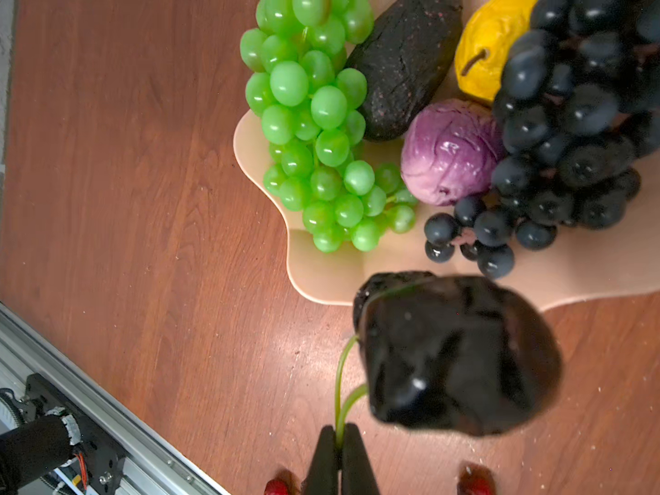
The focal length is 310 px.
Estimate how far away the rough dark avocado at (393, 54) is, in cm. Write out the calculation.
True size: about 4.6 cm
Opposite edges: (369, 36), (437, 88)
Apparent size = sqrt((437 - 369)^2 + (88 - 36)^2) = 86 px
Depth = focal length * true size / apparent size = 310 * 4.6 / 86 = 16.6 cm
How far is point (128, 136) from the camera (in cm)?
34.0
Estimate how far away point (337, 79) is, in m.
0.16
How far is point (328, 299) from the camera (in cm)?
18.7
